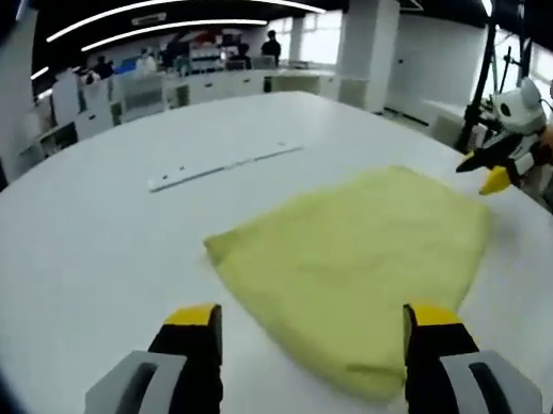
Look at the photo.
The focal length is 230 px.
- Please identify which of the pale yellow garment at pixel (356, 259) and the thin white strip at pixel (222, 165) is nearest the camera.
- the pale yellow garment
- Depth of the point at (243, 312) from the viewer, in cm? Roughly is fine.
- about 17 centimetres
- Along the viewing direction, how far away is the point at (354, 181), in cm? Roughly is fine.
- about 32 centimetres
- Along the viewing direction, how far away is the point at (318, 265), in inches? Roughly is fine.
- about 8 inches
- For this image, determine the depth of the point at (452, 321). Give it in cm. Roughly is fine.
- about 7 centimetres
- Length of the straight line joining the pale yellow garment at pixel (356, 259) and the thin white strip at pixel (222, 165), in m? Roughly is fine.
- about 0.26 metres
